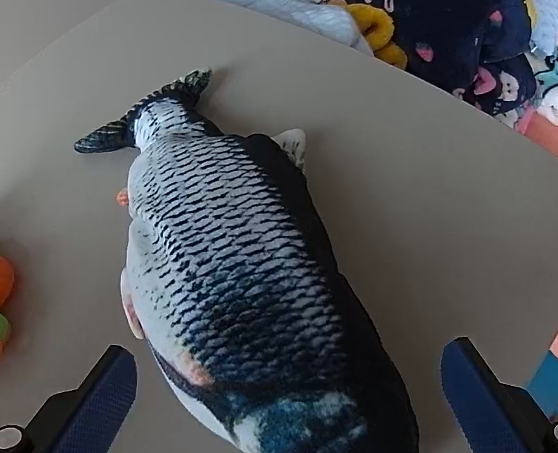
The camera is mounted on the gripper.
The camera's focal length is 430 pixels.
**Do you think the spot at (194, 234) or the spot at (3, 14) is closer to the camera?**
Comparing the spot at (194, 234) with the spot at (3, 14), the nearer to the camera is the spot at (194, 234).

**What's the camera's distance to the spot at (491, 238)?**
The camera sees the spot at (491, 238) at a depth of 19 cm.

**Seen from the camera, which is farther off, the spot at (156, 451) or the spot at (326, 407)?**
Seen from the camera, of the spot at (156, 451) and the spot at (326, 407) the further one is the spot at (156, 451).

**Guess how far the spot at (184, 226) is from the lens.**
The spot at (184, 226) appears at a camera distance of 15 cm.

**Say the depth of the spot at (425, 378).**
The depth of the spot at (425, 378) is 16 cm.

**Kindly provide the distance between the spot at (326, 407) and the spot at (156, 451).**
distance from the spot at (326, 407) to the spot at (156, 451) is roughly 9 cm

